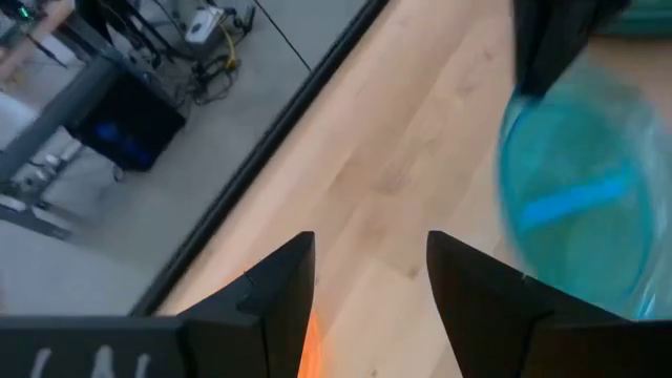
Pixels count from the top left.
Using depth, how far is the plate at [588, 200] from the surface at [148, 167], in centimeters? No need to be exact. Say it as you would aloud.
two hundred fifty centimetres
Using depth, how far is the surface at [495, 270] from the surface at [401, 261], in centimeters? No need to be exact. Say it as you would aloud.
twenty-four centimetres
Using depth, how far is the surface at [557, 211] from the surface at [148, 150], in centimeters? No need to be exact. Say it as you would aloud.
two hundred forty-eight centimetres
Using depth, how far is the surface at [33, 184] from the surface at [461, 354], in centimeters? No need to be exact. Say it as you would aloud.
three hundred seven centimetres
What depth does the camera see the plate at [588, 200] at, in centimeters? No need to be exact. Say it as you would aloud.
nineteen centimetres
